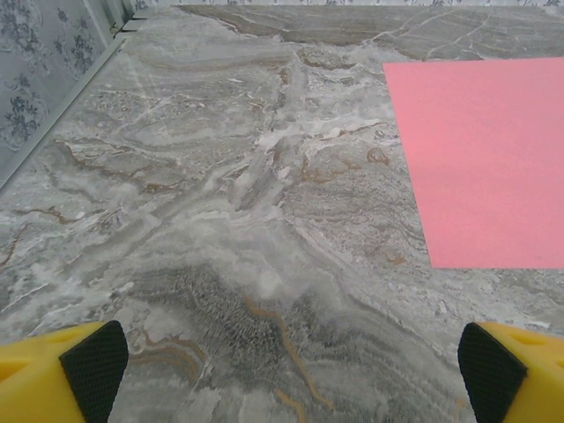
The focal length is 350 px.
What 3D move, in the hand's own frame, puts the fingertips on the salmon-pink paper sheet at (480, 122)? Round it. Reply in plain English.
The displacement from the fingertips to the salmon-pink paper sheet at (480, 122) in the end-effector frame is 5 inches right, 1 inch up and 7 inches forward.
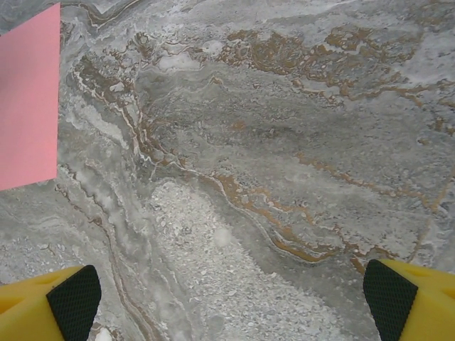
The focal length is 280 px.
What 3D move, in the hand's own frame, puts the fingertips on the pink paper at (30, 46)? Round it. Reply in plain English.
The displacement from the fingertips to the pink paper at (30, 46) in the end-effector frame is 9 inches left, 3 inches up and 10 inches forward.
